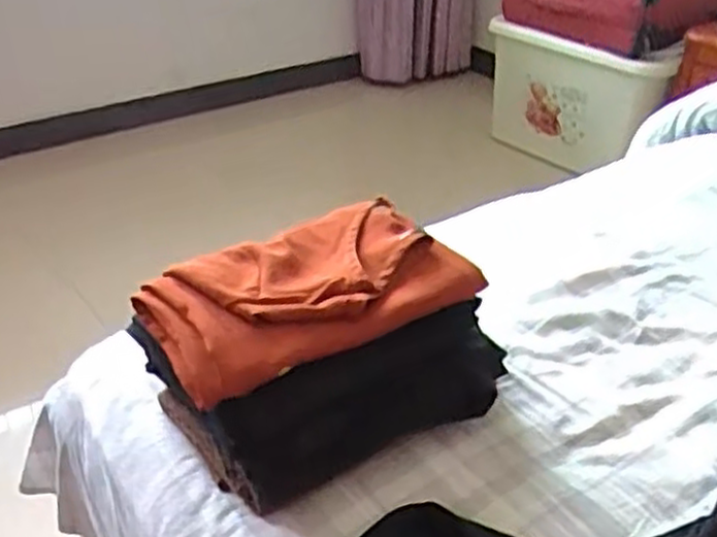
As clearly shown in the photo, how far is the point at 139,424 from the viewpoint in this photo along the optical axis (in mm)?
723

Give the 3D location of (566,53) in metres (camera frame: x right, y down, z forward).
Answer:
(0.629, -0.653, 2.457)

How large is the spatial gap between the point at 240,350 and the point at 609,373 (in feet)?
1.294

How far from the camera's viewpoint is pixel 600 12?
2.299 metres

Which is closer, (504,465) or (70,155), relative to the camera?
(504,465)

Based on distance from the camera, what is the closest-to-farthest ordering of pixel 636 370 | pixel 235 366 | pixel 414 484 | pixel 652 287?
pixel 235 366 → pixel 414 484 → pixel 636 370 → pixel 652 287

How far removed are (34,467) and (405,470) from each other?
500 millimetres

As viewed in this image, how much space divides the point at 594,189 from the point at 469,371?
23.98 inches

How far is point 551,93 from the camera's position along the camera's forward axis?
2.614 meters

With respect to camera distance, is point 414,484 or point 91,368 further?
point 91,368

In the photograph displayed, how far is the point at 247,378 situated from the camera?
1.911 ft

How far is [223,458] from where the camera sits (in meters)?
0.631

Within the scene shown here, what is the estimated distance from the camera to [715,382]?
2.609 feet

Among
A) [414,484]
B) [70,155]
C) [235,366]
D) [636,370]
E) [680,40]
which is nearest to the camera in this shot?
[235,366]

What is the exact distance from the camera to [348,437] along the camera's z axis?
0.624 metres

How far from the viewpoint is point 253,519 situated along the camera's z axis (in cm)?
61.8

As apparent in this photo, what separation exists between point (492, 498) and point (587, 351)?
24.1 cm

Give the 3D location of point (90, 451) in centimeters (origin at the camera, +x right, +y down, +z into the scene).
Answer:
(-26.9, 18.4, 76.1)

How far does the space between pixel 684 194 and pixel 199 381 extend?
865 mm

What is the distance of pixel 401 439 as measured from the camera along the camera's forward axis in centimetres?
69.0

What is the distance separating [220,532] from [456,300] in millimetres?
275

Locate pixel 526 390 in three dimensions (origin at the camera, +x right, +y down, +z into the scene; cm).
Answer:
(15.8, 11.6, 75.0)

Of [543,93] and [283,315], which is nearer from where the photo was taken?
[283,315]
